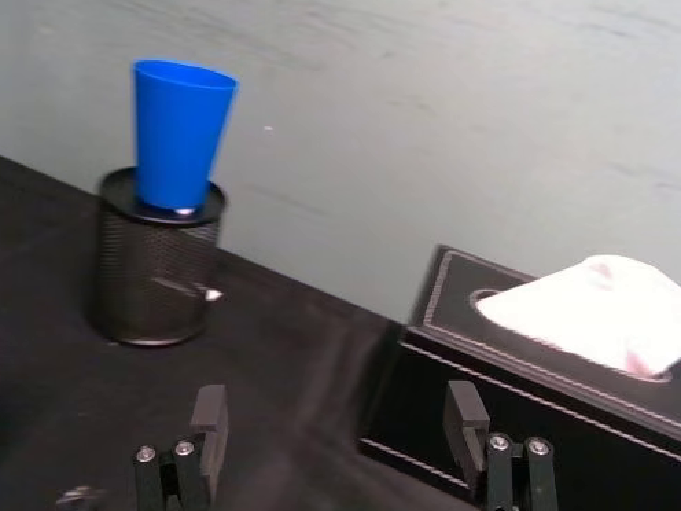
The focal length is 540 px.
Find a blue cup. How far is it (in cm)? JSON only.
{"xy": [183, 100], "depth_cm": 30.3}
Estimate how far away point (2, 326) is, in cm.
34.8
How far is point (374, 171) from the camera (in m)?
0.705
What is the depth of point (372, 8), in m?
0.639
